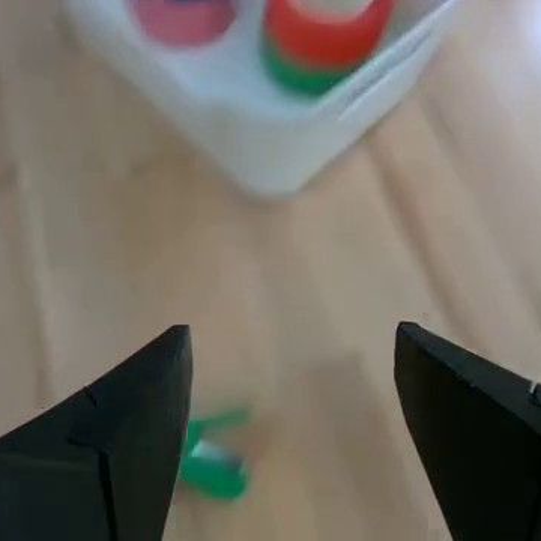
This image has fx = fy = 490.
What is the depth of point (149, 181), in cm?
25.2
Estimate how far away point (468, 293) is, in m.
0.230
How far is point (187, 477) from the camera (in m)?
0.195
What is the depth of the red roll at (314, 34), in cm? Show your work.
Physical size ≈ 5.5 cm
Endpoints: (268, 34), (382, 34)
Size in pixels = 382 - 268 = 114 px
Depth = focal length × physical size / size in pixels = 490 × 5.5 / 114 = 23.6 cm
